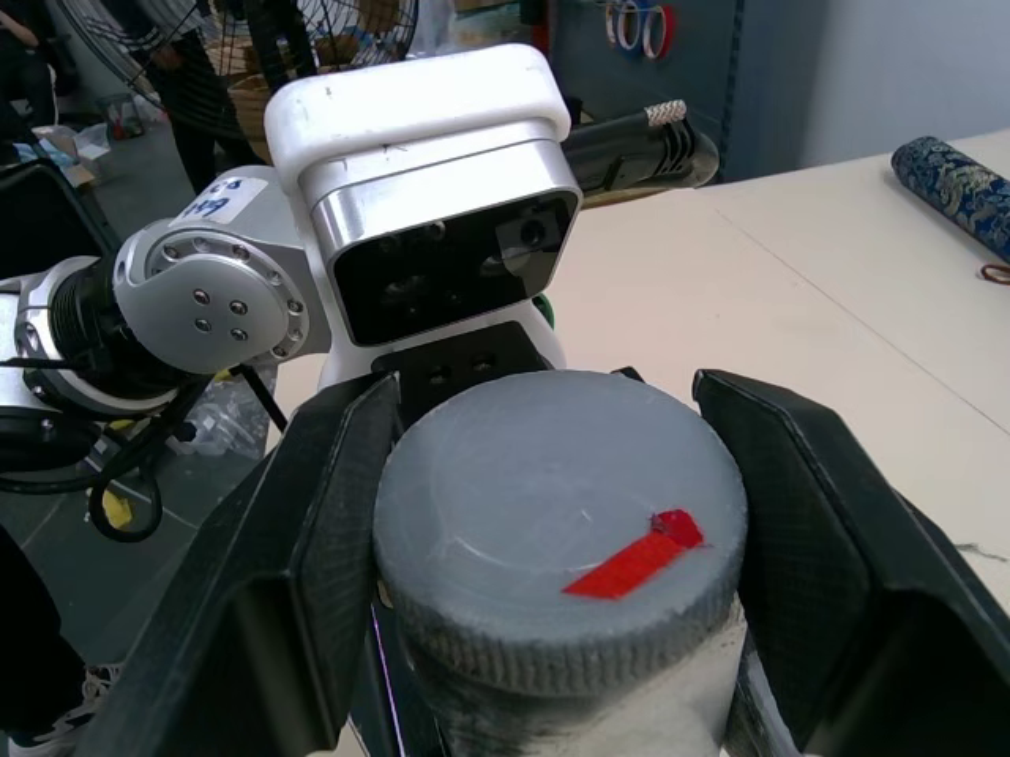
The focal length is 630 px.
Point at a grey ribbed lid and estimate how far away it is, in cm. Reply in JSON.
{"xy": [559, 513], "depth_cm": 7.3}
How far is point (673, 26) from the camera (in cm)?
91.1
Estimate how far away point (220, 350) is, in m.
0.218
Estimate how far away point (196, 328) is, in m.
0.211
